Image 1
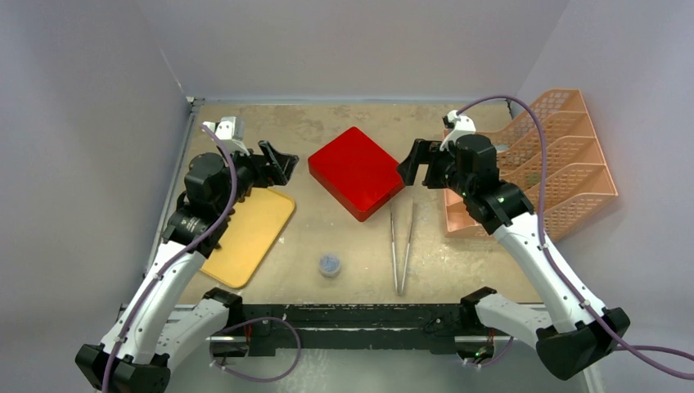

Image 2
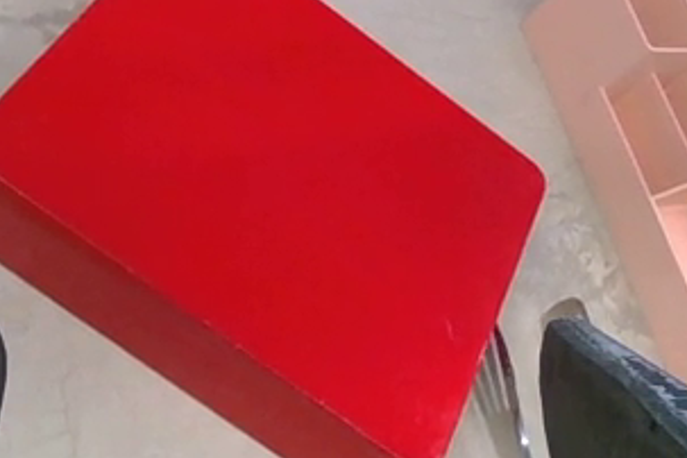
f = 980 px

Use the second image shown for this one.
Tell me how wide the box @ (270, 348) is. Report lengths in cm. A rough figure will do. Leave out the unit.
24

